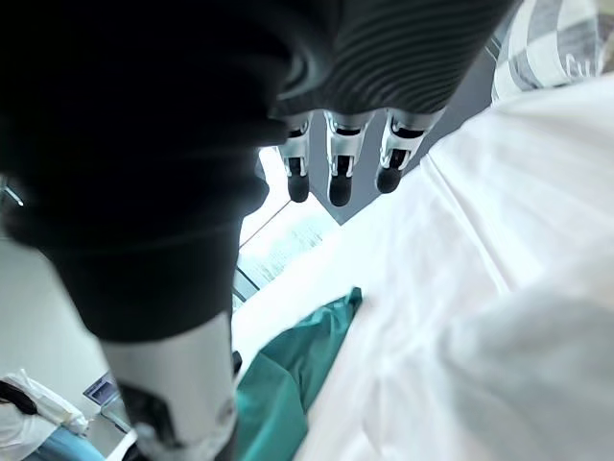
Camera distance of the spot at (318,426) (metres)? approximately 0.326 metres
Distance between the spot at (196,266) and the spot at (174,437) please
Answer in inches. approximately 2.1 inches
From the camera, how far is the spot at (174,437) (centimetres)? approximately 8.1 centimetres
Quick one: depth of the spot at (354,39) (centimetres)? approximately 6.6 centimetres
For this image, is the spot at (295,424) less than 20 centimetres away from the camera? no
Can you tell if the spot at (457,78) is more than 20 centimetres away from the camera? no
